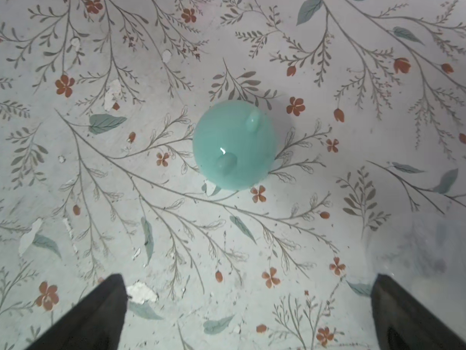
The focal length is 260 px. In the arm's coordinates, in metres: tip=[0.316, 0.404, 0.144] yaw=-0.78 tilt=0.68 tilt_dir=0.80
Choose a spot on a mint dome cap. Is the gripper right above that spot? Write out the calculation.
Mint dome cap: pixel (234, 145)
Where the gripper would land: (251, 244)
Offset right in the picture ≈ -0.012 m
Offset up in the picture ≈ 0.067 m
Picture right, in the arm's axes = (cos(yaw), sin(yaw)) = (cos(-0.78), sin(-0.78)) = (0.711, -0.703)
Picture up, in the arm's axes = (-sin(yaw), cos(yaw)) = (0.703, 0.711)
Move = offset right * picture right + offset up * picture up = -0.012 * (0.711, -0.703) + 0.067 * (0.703, 0.711) = (0.039, 0.056) m
Target = tip + move = (0.316, 0.404) + (0.039, 0.056) = (0.355, 0.460) m
Distance to move = sqrt(0.039^2 + 0.056^2) = 0.068 m
Lined up (within 0.02 m)? 0.068 >= 0.02, so no
